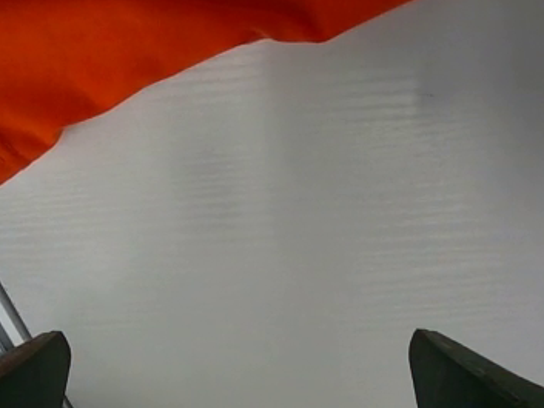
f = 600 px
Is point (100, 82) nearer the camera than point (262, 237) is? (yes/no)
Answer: Yes.
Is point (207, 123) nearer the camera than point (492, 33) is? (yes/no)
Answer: No.
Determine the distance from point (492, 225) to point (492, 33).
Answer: ~69 millimetres.
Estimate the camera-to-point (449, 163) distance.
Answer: ~215 millimetres.
